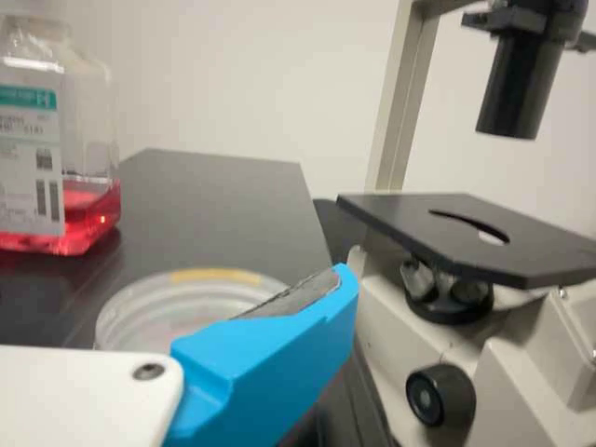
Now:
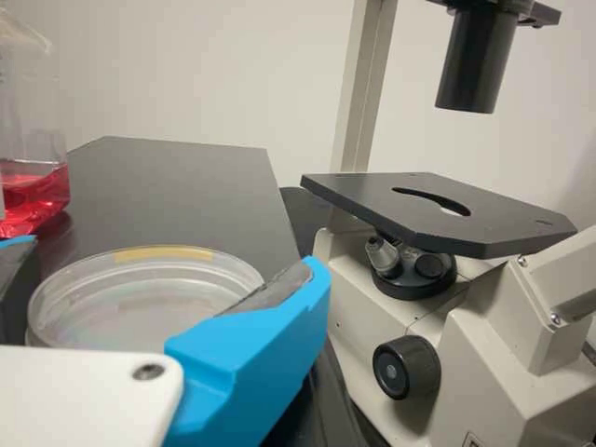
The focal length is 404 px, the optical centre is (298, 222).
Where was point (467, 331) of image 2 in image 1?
[504, 361]
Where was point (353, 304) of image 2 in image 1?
[385, 326]
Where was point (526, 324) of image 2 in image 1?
[566, 359]
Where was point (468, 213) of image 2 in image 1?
[508, 241]
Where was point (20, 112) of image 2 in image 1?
[84, 137]
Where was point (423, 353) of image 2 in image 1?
[457, 382]
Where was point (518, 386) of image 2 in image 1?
[556, 422]
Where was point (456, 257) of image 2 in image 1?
[494, 285]
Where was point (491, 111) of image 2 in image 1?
[533, 137]
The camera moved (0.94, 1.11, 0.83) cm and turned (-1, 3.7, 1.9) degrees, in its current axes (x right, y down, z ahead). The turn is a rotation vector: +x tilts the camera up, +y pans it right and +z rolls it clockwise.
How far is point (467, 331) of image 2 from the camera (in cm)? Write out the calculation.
Match in image 1: (504, 361)
Lens distortion: small
With the camera's turn undone = (504, 361) rotated by (1, -3.7, -1.9) degrees = (475, 343)
Disparity in y = 343 − 331 = 12 px
Pixels from centre = 343 − 222 = 121 px
Depth = (focal length × move down − pixels from centre × move ahead) / disparity = (404 × 1.11 − 121 × 0.83) / 12 = (448.44 − 100.43) / 12 = 348.01 / 12 = 29.0 cm
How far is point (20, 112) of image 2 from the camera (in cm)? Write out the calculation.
Match in image 1: (84, 137)
Lens distortion: small
With the camera's turn undone = (84, 137) rotated by (1, -3.7, -1.9) degrees = (45, 134)
Disparity in x = 45 − 20 = 25 px
Pixels from centre = 45 − 298 = -253 px
Depth = (focal length × move right − pixels from centre × move ahead) / disparity = (404 × 0.94 − (-253) × 0.83) / 25 = (379.76 − (-209.99)) / 25 = 589.75 / 25 = 23.6 cm
